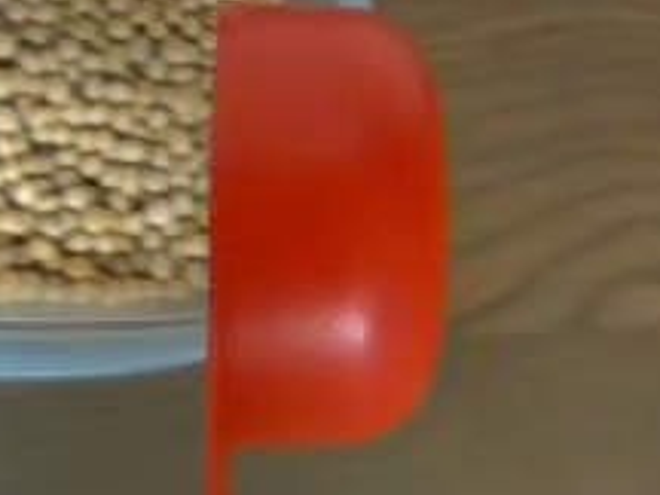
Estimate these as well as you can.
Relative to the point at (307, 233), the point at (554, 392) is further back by 30 cm.
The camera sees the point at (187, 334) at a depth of 23 cm.
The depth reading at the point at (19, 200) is 23 cm.
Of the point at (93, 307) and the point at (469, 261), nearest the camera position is the point at (93, 307).
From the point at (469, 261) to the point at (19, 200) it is 19 cm.
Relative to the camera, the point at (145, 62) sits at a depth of 24 cm.
